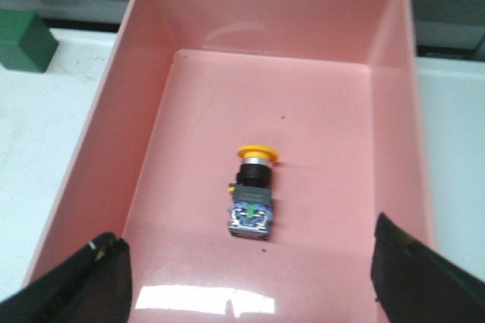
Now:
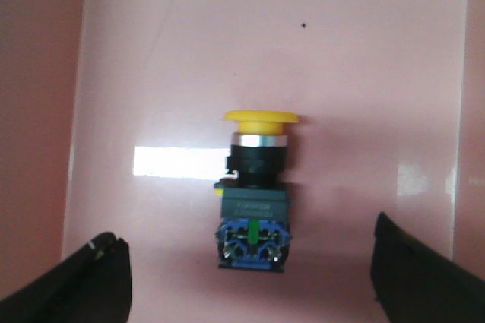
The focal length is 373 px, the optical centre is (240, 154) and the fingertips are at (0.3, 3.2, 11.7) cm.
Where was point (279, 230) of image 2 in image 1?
[265, 211]
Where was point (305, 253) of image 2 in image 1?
[281, 240]
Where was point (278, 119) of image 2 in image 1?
[268, 150]
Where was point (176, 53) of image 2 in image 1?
[211, 126]
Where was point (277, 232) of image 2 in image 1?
[264, 211]
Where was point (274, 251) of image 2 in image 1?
[262, 222]
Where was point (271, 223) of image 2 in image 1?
[261, 206]
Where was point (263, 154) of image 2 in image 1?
[259, 167]
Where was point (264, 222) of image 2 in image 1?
[257, 205]
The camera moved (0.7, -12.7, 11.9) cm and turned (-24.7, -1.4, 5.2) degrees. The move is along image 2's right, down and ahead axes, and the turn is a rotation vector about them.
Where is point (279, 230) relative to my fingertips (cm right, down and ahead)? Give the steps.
Same point in image 1: (265, 211)
Lens distortion: small
With the camera's turn undone = (265, 211) rotated by (24.7, 1.4, -5.2) degrees = (273, 44)
Parallax in y = 44 − 230 = -186 px
Pixels from centre = 44 − 154 = -110 px
Depth = (focal length × move down − pixels from centre × move ahead) ÷ parallax = (373 × (-12.7) − (-110) × 11.9) ÷ (-186) = (-4737.1 − (-1309)) ÷ (-186) = -3428.1 ÷ (-186) = 18.4 cm
Right of the camera = (x − centre x) × depth ÷ focal length = (279 − 240) × 18.4 ÷ 373 = 1.9 cm
Down from the camera = (y − centre y) × depth ÷ focal length = (230 − 154) × 18.4 ÷ 373 = 3.7 cm
From the fingertips = (right, down, depth) − fingertips = (1.9, 3.7, 18.4) − (0.3, 3.2, 11.7) = (1.6, 0.5, 6.7) cm
Would the fingertips close on that exact spot? no
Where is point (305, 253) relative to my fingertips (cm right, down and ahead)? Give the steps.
Same point in image 1: (281, 240)
Lens distortion: small
With the camera's turn undone = (281, 240) rotated by (24.7, 1.4, -5.2) degrees = (290, 72)
Parallax in y = 72 − 253 = -181 px
Pixels from centre = 72 − 154 = -82 px
Depth = (focal length × move down − pixels from centre × move ahead) ÷ parallax = (373 × (-12.7) − (-82) × 11.9) ÷ (-181) = (-4737.1 − (-975.8)) ÷ (-181) = -3761.3 ÷ (-181) = 20.8 cm
Right of the camera = (x − centre x) × depth ÷ focal length = (305 − 240) × 20.8 ÷ 373 = 3.6 cm
Down from the camera = (y − centre y) × depth ÷ focal length = (253 − 154) × 20.8 ÷ 373 = 5.5 cm
From the fingertips = (right, down, depth) − fingertips = (3.6, 5.5, 20.8) − (0.3, 3.2, 11.7) = (3.3, 2.3, 9.1) cm
Would the fingertips close on that exact spot? no
